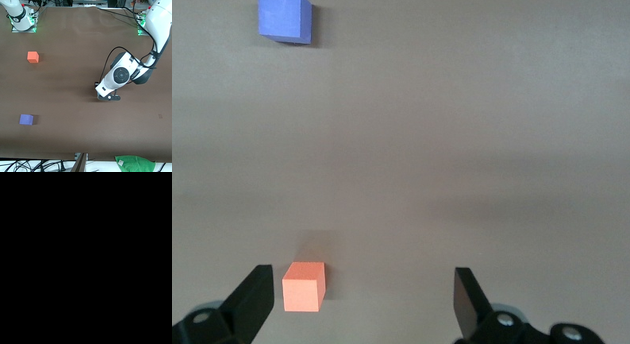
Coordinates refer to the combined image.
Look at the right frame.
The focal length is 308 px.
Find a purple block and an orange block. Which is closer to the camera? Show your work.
Purple block: at (284, 15), depth ~ 43.0 cm
Orange block: at (304, 287), depth ~ 52.8 cm
Depths: 43.0 < 52.8
Answer: purple block
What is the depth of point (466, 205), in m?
0.551
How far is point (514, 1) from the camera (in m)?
0.477
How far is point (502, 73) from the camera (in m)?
0.501
